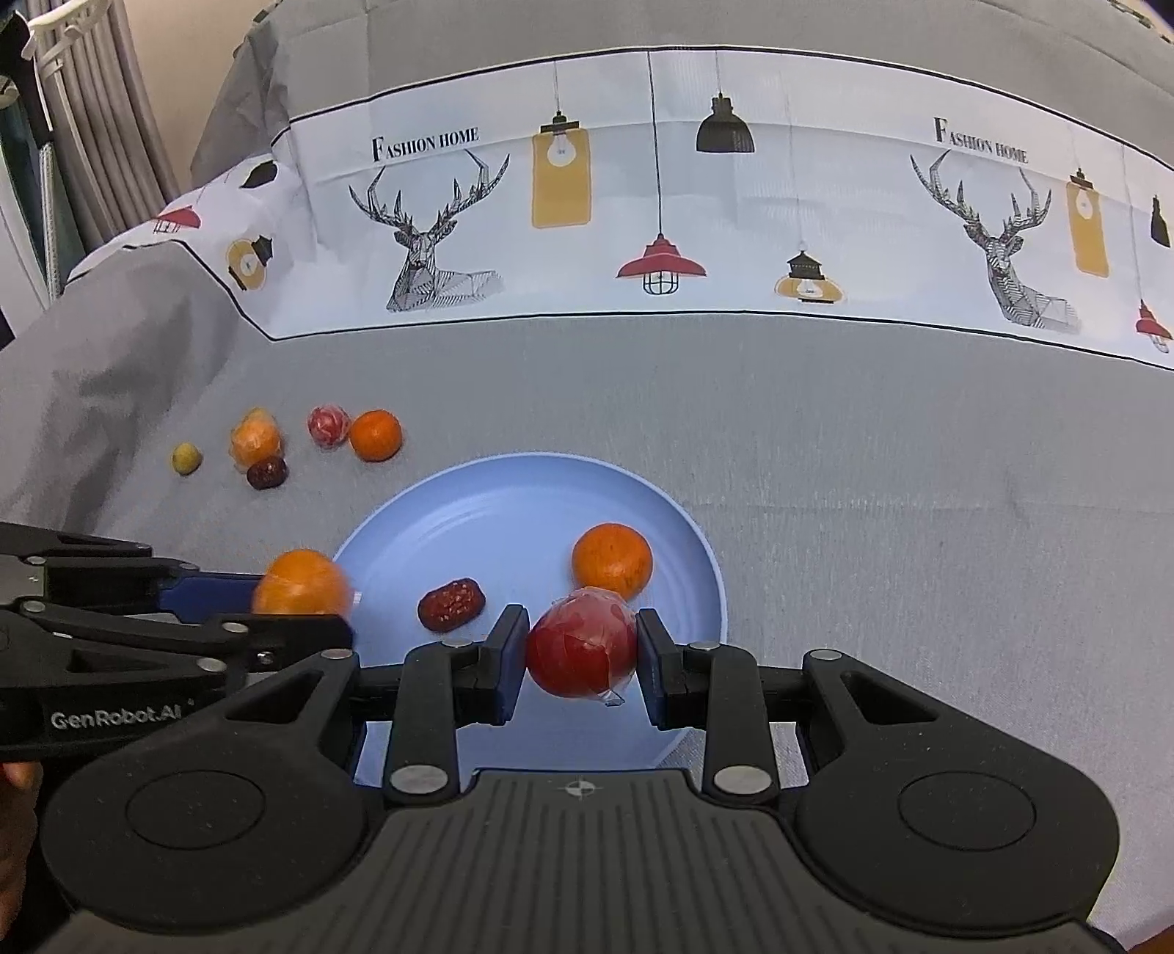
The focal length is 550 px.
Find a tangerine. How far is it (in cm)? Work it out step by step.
Position in the image: (612, 558)
Edges: (573, 547), (652, 571)
Size in the image = √((652 − 573)² + (571 − 547)²) = 83 px
Actual size ≈ 3.9 cm
Distance from the camera = focal length × actual size / size in the image = 550 × 3.9 / 83 = 25.8 cm
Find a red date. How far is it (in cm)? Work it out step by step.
Position in the image: (450, 603)
Edges: (442, 586), (461, 626)
Size in the image = √((461 − 442)² + (626 − 586)²) = 44 px
Actual size ≈ 2.2 cm
Distance from the camera = focal length × actual size / size in the image = 550 × 2.2 / 44 = 27.5 cm
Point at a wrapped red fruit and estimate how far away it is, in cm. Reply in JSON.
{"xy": [582, 645], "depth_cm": 12.8}
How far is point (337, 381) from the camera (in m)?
0.442
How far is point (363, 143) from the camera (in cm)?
50.6
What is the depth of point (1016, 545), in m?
0.247
